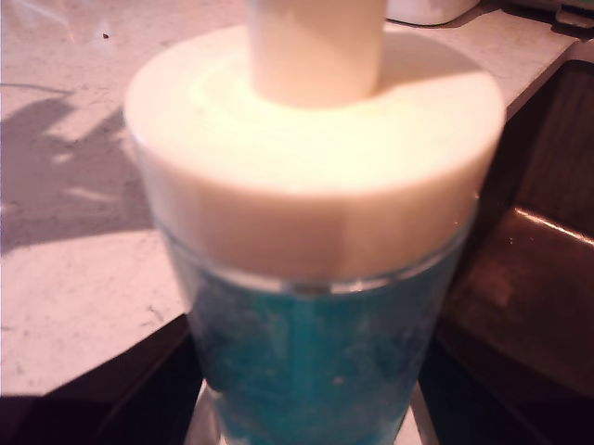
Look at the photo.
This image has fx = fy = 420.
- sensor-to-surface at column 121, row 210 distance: 21.6cm
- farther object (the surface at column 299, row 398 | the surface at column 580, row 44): The surface at column 580, row 44
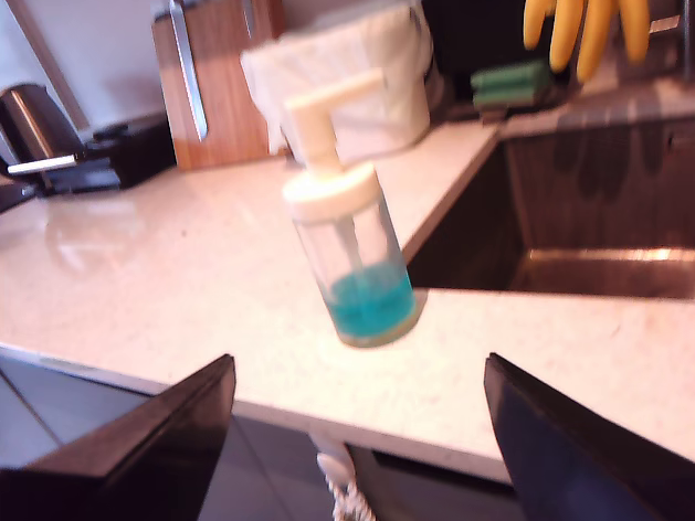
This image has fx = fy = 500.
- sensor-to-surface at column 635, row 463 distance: 7.9cm
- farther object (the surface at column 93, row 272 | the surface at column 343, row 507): The surface at column 93, row 272
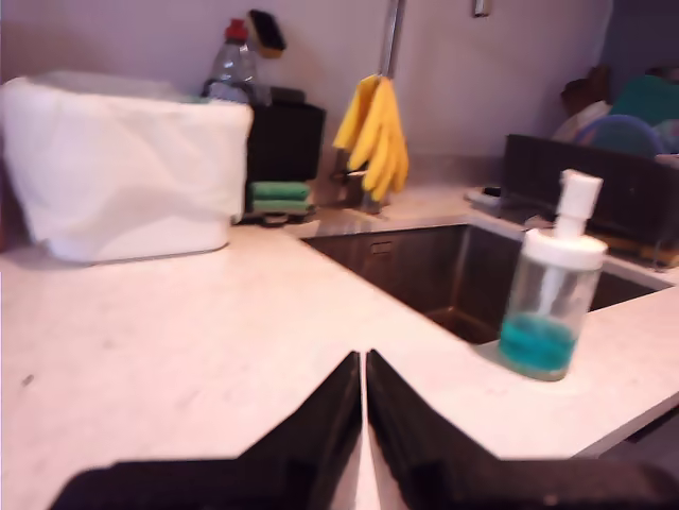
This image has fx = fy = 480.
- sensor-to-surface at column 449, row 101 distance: 97.1cm
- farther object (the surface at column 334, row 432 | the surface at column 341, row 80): The surface at column 341, row 80
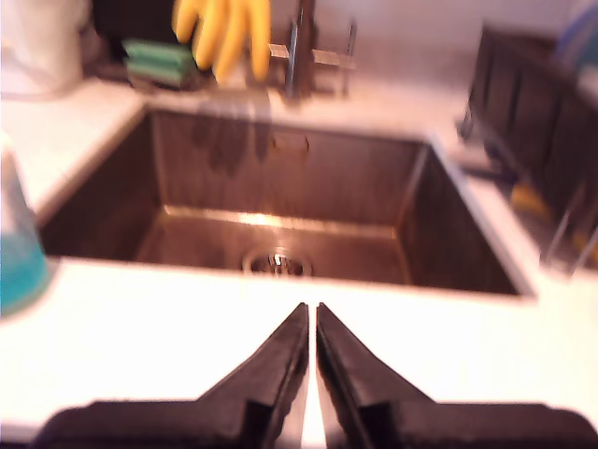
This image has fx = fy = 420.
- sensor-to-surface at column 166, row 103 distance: 64.2cm
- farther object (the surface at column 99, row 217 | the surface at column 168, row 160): The surface at column 168, row 160
